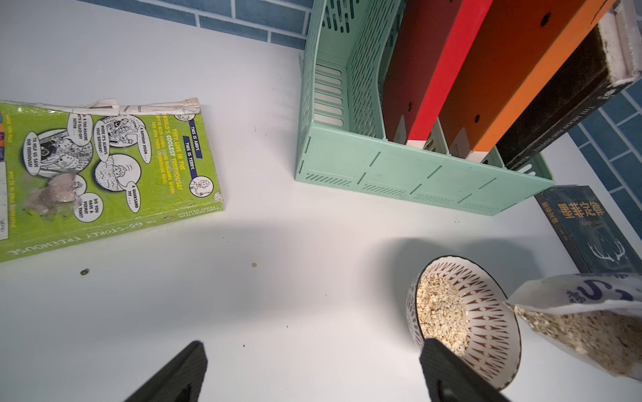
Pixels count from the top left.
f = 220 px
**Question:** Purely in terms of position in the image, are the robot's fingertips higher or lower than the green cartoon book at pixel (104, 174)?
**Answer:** lower

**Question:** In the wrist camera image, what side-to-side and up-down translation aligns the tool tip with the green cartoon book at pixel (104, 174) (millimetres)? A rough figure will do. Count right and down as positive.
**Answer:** [-195, -26]

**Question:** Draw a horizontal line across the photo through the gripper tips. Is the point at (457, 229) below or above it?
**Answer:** above

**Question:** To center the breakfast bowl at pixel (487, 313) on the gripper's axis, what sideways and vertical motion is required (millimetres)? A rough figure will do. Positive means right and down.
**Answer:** [180, 101]

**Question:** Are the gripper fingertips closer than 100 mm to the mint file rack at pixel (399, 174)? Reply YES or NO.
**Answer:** NO

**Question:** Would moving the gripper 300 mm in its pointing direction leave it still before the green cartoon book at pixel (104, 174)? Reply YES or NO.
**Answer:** NO

